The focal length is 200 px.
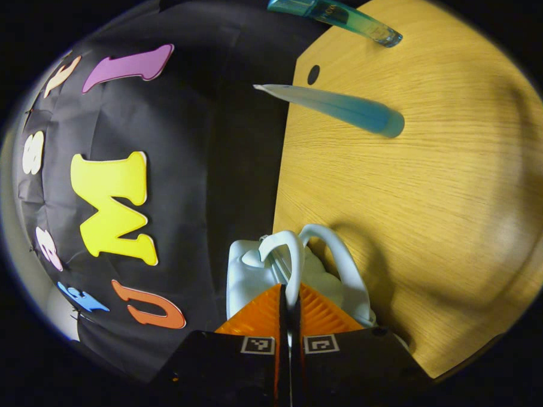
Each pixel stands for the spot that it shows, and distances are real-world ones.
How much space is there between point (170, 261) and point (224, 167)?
1.071 ft

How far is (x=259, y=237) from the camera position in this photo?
49.3 cm

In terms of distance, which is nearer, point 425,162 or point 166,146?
point 425,162

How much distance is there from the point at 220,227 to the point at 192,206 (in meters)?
0.09

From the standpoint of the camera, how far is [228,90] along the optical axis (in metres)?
0.36

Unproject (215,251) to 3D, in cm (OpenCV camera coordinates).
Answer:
(-14.9, 14.0, 47.0)

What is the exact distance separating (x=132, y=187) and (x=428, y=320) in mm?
565

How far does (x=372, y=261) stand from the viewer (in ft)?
0.50

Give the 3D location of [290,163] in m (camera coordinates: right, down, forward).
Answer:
(0.037, -0.095, 0.385)

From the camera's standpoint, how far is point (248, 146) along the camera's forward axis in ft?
1.36

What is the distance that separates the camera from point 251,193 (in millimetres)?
449

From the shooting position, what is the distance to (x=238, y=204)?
448mm

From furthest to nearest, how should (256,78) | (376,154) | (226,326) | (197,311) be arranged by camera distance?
(197,311)
(256,78)
(376,154)
(226,326)

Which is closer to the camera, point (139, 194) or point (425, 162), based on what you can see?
point (425, 162)

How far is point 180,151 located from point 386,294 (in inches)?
17.87

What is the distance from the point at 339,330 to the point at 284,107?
18.50 inches

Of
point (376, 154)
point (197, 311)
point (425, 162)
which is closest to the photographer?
point (425, 162)

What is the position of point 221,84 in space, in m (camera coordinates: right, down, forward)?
(-0.124, -0.310, 0.348)

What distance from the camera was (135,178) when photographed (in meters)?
0.37

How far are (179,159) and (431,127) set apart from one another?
438 mm

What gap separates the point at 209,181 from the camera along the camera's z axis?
413 mm

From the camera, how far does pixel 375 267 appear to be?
0.15m

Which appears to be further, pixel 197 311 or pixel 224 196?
pixel 197 311
